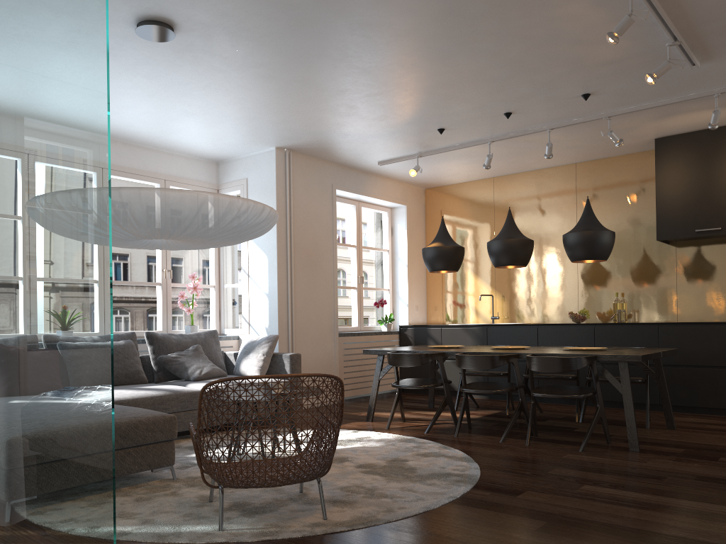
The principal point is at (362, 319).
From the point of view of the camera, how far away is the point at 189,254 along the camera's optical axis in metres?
54.0

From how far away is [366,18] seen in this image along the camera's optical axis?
12.5ft

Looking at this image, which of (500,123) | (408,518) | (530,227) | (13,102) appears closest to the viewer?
(13,102)

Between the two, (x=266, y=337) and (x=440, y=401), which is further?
(x=440, y=401)

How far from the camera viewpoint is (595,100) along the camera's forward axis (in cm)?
533

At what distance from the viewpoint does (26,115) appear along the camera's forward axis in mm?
2437

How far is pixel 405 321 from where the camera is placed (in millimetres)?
8434

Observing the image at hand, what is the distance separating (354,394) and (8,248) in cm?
527

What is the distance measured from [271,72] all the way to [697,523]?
3.93 metres

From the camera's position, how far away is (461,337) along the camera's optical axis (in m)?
7.63

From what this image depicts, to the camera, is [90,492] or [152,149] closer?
[90,492]

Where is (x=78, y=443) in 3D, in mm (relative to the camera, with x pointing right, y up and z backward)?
(-999, -438, -2200)

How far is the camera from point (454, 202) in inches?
334

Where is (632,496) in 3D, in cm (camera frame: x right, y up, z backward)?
(141, -94, -330)

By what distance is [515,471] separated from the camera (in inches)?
153

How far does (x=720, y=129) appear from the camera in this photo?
6081mm

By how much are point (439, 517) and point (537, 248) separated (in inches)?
212

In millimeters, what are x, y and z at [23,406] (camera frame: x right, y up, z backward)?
(-1342, -347, -2474)

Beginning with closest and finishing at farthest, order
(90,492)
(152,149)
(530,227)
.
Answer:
(90,492) → (152,149) → (530,227)

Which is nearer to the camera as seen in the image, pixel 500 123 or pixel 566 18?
pixel 566 18

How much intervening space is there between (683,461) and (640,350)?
1090mm

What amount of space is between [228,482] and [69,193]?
1.39 m

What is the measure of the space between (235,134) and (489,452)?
386cm
